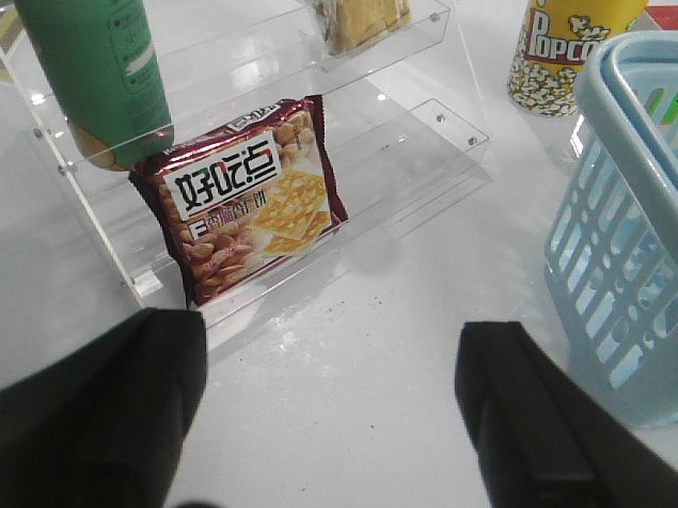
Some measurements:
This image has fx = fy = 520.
### Could you tell me how far apart the spot at pixel 2,263 and the spot at pixel 316,158 really are? In m, please.
0.27m

### How far does the camera sit from the spot at pixel 643,243? In m, please.
0.30m

### Compute the depth of the spot at pixel 286,195 in camera coordinates. In m, please.
0.39m

### depth of the spot at pixel 281,438
In m, please.
0.36m

### How far back from the lens is the spot at pixel 156,156? In m, please.
0.34m

